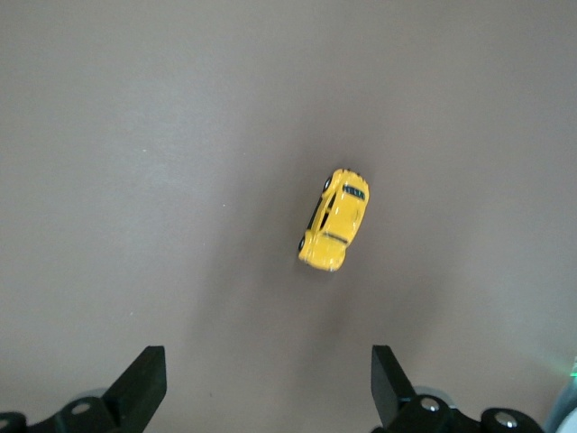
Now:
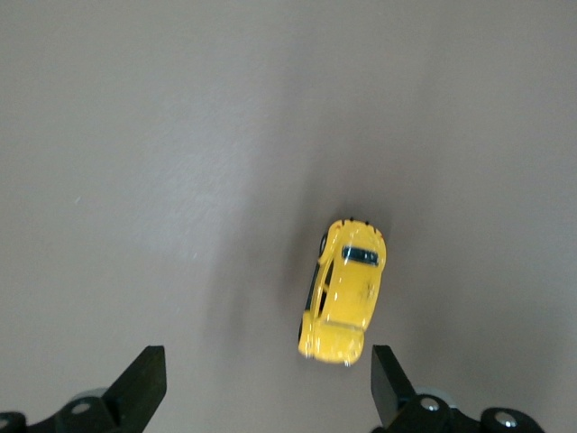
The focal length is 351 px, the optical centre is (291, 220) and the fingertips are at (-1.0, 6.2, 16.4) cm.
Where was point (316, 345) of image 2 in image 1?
[312, 254]
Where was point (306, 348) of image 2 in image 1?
[305, 256]
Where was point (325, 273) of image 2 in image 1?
[328, 202]
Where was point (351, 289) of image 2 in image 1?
[346, 211]
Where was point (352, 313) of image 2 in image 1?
[344, 228]
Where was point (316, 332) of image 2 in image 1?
[315, 243]
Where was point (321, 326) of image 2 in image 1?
[320, 237]
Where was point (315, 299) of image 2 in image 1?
[317, 220]
